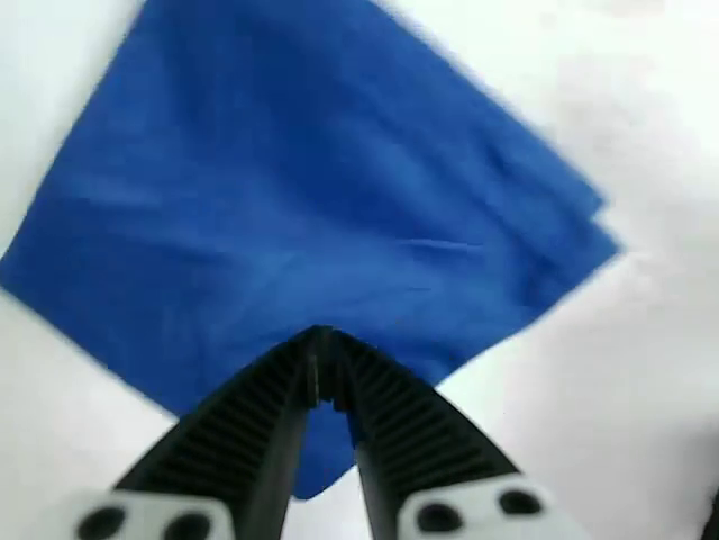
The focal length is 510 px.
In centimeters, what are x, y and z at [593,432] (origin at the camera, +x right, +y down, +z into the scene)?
(10.3, 7.2, 22.4)

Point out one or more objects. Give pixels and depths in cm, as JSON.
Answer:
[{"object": "folded blue shirt", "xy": [315, 191], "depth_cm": 18.6}]

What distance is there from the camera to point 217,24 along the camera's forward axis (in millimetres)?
166

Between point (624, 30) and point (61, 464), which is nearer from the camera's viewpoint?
point (624, 30)

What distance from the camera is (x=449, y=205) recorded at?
18.7 centimetres

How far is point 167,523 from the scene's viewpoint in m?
0.070

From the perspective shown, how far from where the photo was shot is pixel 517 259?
0.637 feet

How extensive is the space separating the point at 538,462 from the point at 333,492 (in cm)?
9.5

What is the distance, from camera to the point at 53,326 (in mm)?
204

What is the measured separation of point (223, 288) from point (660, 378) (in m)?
0.184

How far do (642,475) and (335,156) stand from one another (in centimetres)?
20.0

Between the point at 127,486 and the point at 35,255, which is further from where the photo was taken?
the point at 35,255

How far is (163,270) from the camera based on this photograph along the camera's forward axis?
19.6cm

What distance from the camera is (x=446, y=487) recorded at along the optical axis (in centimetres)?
8.0

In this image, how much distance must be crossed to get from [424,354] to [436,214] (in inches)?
2.34

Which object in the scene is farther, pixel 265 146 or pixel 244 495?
pixel 265 146

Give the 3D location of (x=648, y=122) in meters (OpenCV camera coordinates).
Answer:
(0.100, -0.051, 0.176)

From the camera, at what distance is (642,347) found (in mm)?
208
